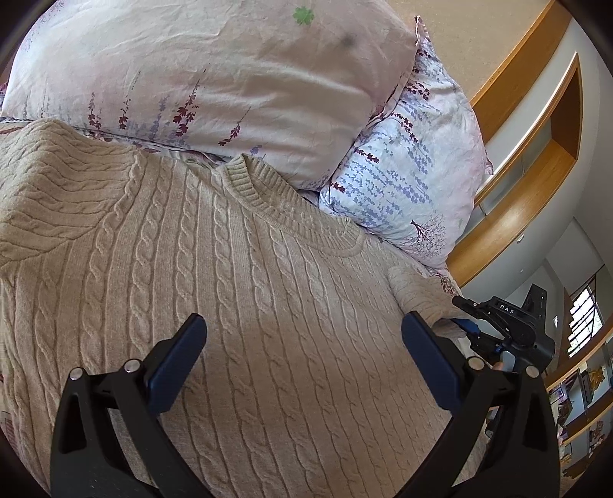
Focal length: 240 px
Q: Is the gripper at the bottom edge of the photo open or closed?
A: open
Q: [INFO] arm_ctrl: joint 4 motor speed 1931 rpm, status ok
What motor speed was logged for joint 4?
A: 1931 rpm
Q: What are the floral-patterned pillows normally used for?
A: resting your head on
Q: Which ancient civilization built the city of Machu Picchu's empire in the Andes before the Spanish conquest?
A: The Inca built it.
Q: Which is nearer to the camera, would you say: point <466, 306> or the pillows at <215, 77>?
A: the pillows at <215, 77>
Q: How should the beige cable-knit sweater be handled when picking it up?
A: Grip it gently and lift slowly so the knit doesn't snag or stretch.
